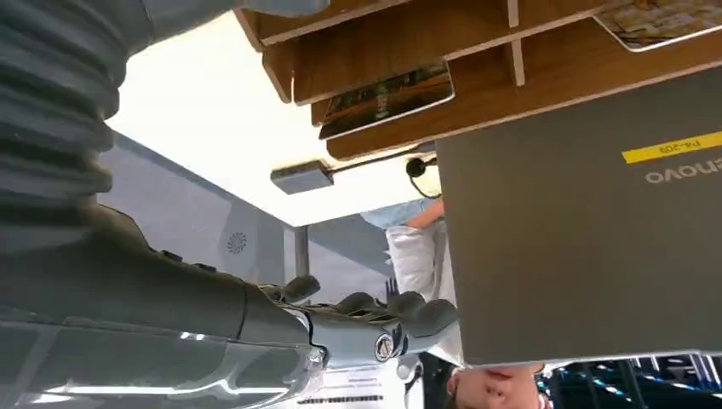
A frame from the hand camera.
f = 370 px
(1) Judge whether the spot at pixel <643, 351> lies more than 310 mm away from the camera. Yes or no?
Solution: no
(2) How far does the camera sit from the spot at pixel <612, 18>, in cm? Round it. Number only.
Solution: 13
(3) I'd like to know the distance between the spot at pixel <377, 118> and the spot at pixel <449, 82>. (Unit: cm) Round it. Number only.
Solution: 3
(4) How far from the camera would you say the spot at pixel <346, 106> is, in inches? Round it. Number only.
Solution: 6
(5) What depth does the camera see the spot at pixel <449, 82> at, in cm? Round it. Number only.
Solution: 14
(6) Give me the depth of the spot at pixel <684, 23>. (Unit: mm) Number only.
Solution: 111
